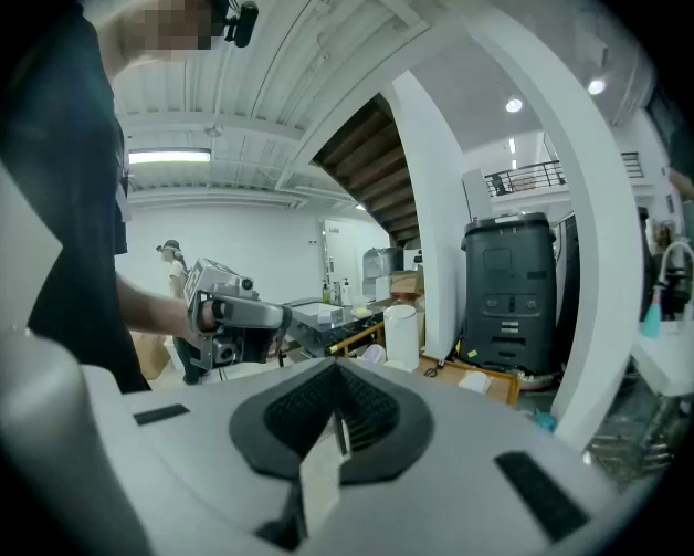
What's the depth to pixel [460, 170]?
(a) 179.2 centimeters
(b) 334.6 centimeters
a

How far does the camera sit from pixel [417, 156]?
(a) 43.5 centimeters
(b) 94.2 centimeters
b

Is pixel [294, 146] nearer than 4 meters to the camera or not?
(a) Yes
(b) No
a

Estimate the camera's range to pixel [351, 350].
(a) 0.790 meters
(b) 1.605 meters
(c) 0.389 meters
a

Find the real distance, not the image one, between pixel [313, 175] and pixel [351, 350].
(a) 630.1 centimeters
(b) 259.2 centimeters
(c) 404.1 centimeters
b

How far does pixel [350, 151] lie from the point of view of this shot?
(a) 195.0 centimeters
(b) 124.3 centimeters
a

